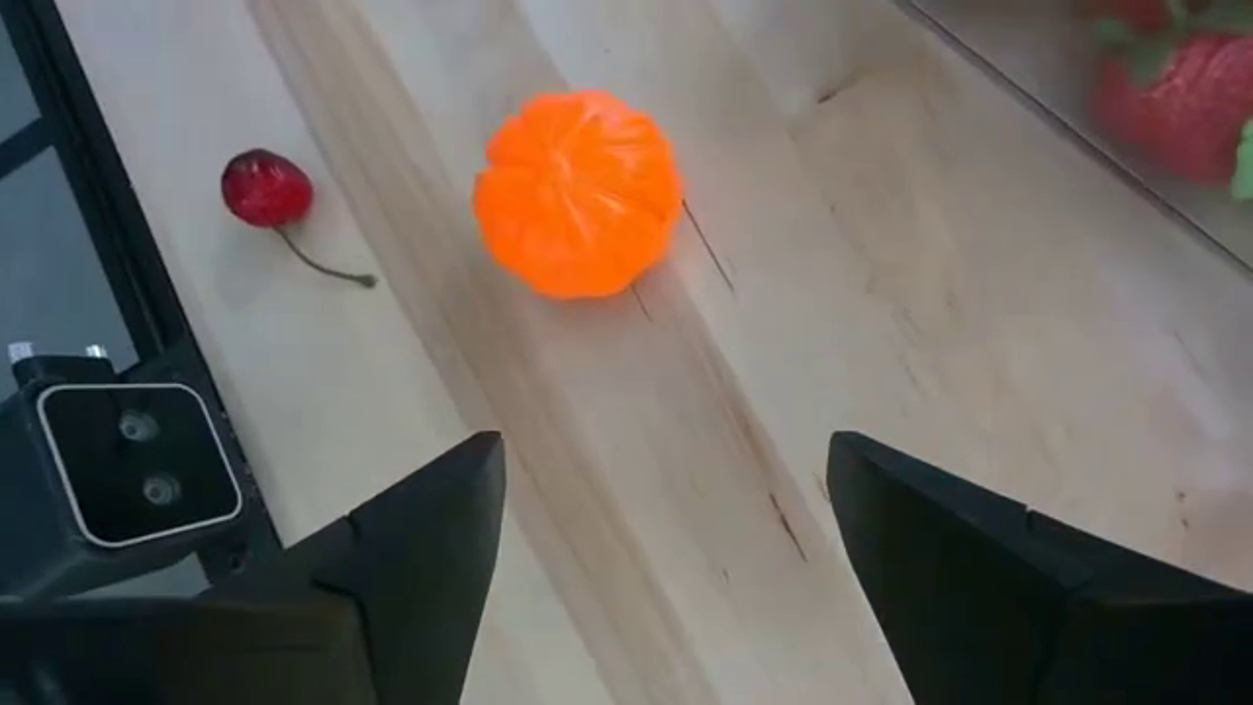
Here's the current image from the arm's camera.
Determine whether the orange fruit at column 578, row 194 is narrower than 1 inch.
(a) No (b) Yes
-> (a) No
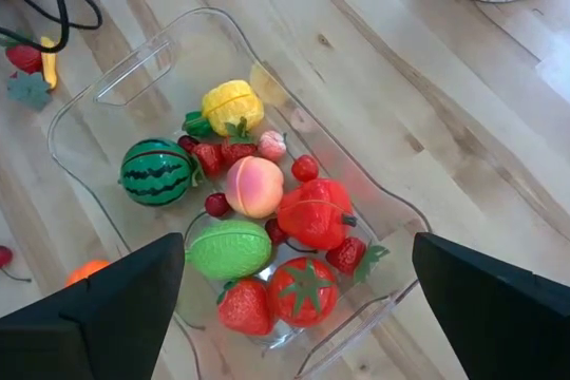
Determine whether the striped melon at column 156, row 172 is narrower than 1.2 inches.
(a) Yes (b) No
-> (b) No
